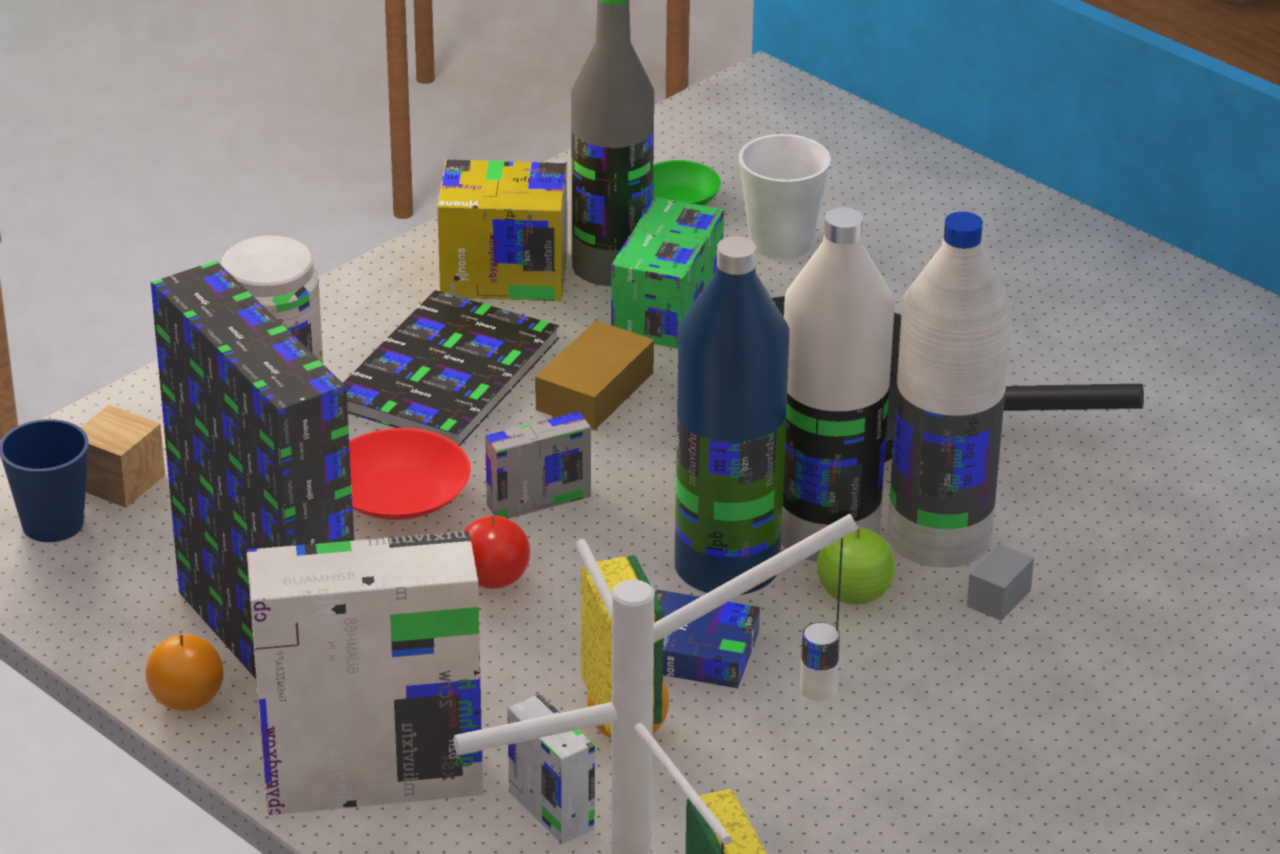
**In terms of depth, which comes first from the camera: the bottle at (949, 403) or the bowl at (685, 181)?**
The bottle

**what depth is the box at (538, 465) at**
About 2.80 m

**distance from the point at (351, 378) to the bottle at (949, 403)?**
About 0.58 m

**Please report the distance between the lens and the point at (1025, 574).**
About 2.72 m

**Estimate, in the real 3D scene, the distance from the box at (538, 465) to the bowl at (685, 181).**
About 0.54 m

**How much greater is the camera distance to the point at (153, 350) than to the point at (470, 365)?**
About 1.43 m

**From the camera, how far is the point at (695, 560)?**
About 2.72 m

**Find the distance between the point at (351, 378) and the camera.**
About 2.96 m

